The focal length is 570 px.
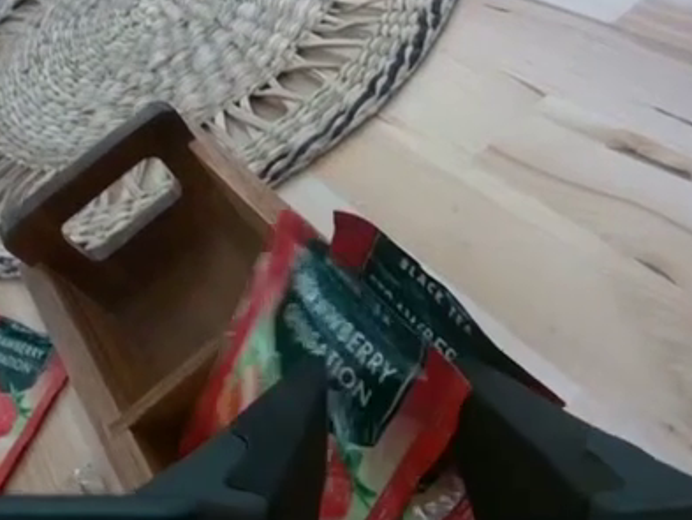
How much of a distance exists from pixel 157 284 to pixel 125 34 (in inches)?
8.13

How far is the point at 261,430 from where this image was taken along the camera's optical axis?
0.073 metres

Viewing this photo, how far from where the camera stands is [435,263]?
0.200 m

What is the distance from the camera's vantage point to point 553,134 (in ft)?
0.711

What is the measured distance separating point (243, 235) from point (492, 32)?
0.145 meters

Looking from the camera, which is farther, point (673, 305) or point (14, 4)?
point (14, 4)

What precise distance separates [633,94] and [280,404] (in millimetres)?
196

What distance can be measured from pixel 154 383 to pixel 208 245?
0.055m

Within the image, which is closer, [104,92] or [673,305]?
[673,305]

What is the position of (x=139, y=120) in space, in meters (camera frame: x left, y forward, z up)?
(0.067, 0.186, 0.045)

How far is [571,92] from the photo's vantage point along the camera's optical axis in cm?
22.6

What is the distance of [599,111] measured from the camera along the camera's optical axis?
217 millimetres

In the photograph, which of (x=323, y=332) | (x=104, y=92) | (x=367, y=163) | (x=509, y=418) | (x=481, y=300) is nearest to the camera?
(x=509, y=418)

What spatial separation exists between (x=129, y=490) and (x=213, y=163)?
104mm

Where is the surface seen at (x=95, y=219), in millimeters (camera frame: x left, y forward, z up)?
(114, 258, 18)

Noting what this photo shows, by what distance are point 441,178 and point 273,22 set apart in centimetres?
14.8

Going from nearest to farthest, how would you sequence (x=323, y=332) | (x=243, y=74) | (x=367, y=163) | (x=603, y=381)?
(x=323, y=332)
(x=603, y=381)
(x=367, y=163)
(x=243, y=74)

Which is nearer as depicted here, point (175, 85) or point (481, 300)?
point (481, 300)

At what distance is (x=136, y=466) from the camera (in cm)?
13.5

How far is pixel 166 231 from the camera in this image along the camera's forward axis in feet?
0.697

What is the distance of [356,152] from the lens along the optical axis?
0.242 metres

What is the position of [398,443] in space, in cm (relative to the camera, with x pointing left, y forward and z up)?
(-0.9, 10.1, -3.3)

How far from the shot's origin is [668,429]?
0.151 meters
